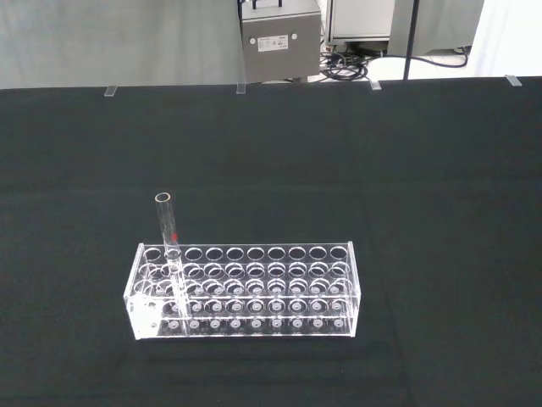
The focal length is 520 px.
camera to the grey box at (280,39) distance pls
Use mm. 2055
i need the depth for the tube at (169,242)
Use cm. 57.5
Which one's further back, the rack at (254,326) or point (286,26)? point (286,26)
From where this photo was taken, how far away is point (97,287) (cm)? 65.3
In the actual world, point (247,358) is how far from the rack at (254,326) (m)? 0.039
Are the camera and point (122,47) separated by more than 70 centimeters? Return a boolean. true
